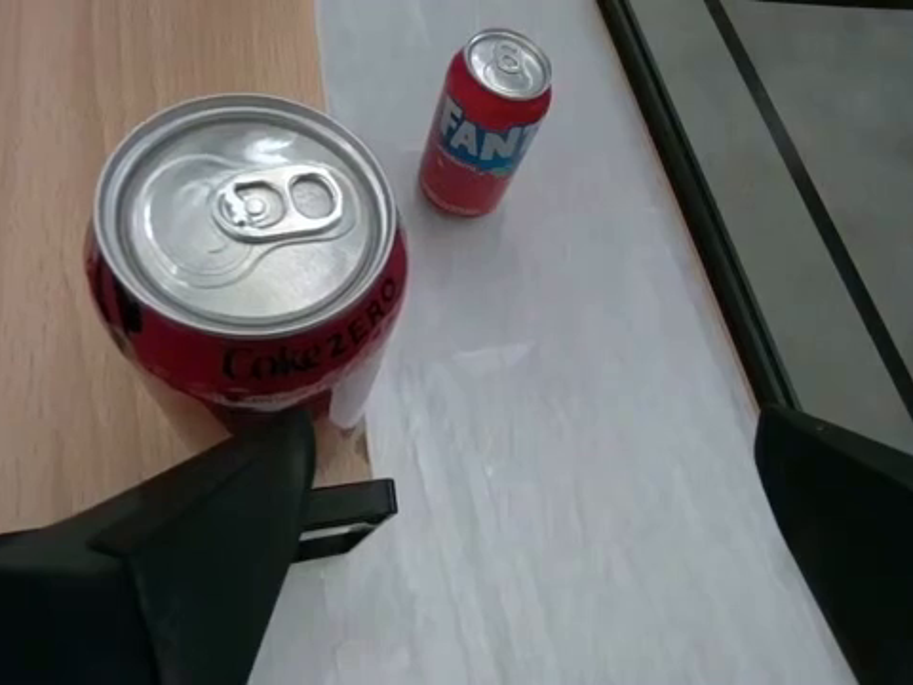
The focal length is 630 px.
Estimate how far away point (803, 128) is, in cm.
198.8
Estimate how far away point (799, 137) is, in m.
1.963
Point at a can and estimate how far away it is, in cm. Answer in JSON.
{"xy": [495, 96], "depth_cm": 36.2}
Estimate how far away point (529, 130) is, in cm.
38.5
